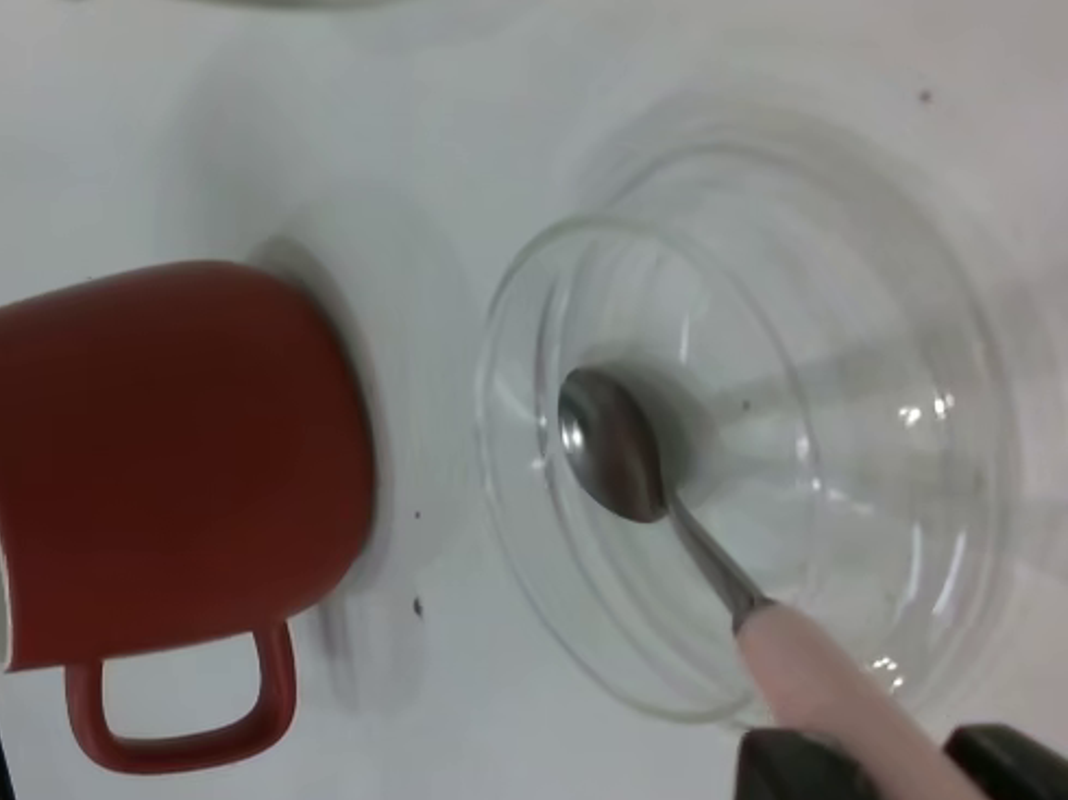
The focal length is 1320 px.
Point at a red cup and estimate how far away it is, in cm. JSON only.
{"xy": [149, 458], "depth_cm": 28.1}
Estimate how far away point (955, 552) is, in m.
0.175
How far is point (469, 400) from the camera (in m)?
0.273
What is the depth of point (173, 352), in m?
0.292
